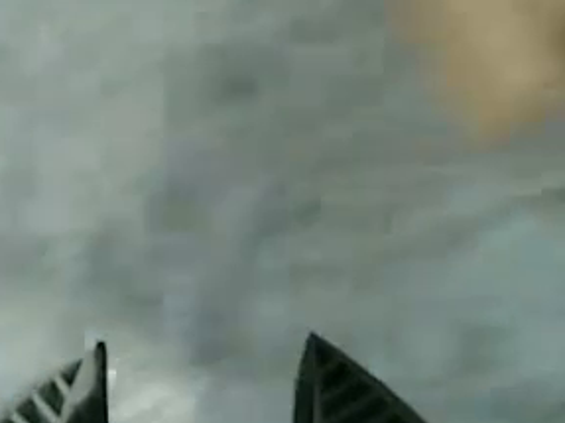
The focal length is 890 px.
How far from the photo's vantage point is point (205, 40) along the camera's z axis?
24.3 cm

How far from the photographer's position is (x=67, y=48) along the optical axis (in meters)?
0.249

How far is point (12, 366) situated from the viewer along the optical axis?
0.229 meters

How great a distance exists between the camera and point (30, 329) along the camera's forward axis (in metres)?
0.231

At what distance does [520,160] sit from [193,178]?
8.2 centimetres

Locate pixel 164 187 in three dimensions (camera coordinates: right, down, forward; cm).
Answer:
(-3.1, -0.6, 23.5)

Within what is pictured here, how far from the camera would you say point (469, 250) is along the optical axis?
222 mm

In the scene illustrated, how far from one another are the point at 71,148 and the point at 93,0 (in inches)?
1.70

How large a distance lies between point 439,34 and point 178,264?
0.089 m

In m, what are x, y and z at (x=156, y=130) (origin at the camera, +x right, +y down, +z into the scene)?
(-0.034, -0.022, 0.239)

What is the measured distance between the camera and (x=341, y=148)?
232mm

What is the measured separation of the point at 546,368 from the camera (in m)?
0.214

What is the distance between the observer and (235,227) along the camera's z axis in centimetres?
23.1

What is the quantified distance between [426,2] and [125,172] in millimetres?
90
